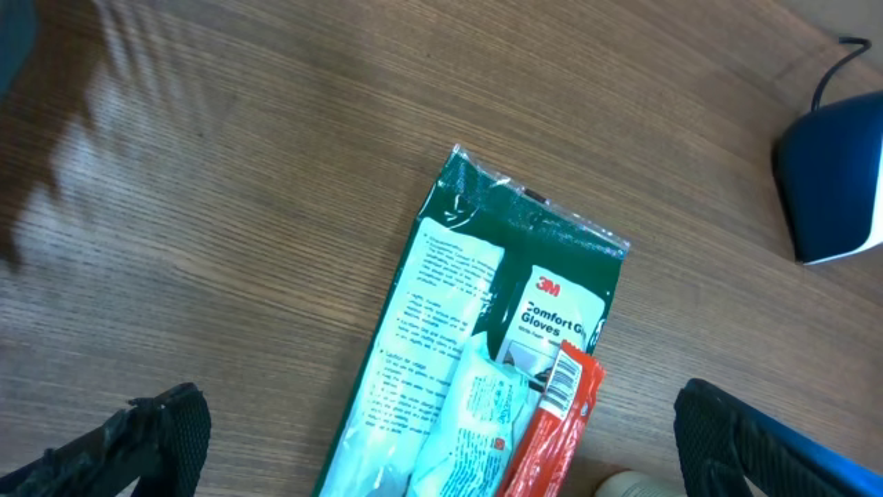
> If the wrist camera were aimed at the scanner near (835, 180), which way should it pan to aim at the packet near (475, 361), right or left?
left
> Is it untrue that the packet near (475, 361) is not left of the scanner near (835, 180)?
yes
